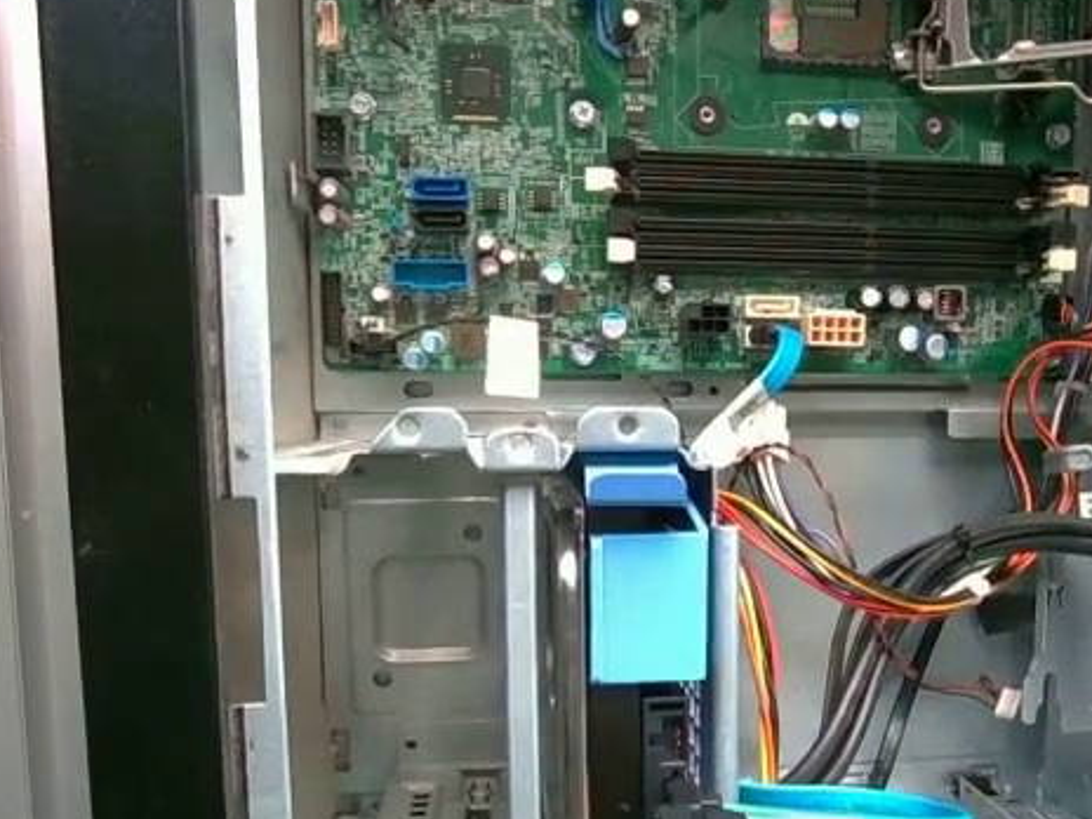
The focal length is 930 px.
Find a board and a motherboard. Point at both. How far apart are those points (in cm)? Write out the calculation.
Board: pixel (443, 69), depth ≈ 28.1 cm
Motherboard: pixel (657, 144), depth ≈ 29.2 cm
Gap in the image plane ≈ 6.8 cm
Depth gap = 29.2 − 28.1 = 1.1 cm
Total distance = √(gap in the image plane² + depth gap²) = √(6.8² + 1.1²) = 6.9 cm
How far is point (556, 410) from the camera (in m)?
0.290
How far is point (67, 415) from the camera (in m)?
0.130
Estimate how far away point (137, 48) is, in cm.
12.6
